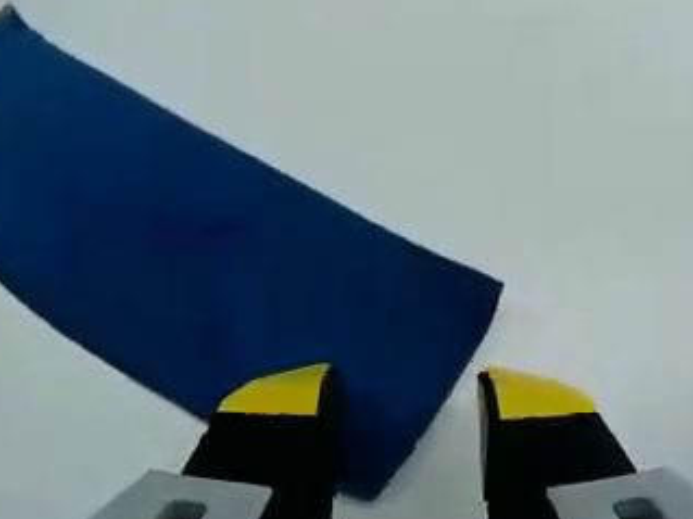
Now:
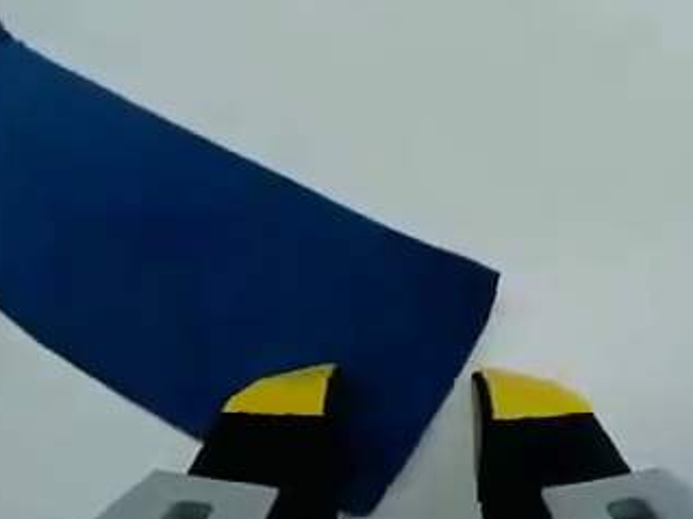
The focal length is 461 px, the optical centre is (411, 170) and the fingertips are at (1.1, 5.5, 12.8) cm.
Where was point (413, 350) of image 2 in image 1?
[413, 353]
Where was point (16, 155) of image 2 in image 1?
[28, 141]
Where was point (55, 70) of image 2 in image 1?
[68, 61]
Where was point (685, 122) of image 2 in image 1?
[674, 149]
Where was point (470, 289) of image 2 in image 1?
[472, 298]
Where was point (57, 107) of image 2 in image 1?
[69, 97]
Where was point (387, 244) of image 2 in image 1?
[396, 249]
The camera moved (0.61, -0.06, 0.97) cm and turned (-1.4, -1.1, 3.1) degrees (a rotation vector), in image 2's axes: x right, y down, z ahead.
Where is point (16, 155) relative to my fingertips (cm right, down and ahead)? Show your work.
In image 1: (28, 141)
Lens distortion: too large to triangulate
Estimated depth ≈ 16.7 cm
Right of the camera ≈ -19.7 cm
Down from the camera ≈ -0.8 cm
Offset = (right, down, depth) − fingertips = (-19.7, -0.8, 16.7) − (1.1, 5.5, 12.8) = (-20.8, -6.3, 3.9) cm
Between the fingers? no
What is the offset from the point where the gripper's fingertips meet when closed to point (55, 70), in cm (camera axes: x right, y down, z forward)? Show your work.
In image 1: (68, 61)
Lens distortion: too large to triangulate
Estimated depth ≈ 21.2 cm
Right of the camera ≈ -21.5 cm
Down from the camera ≈ -6.1 cm
Offset = (right, down, depth) − fingertips = (-21.5, -6.1, 21.2) − (1.1, 5.5, 12.8) = (-22.6, -11.6, 8.4) cm
Between the fingers? no
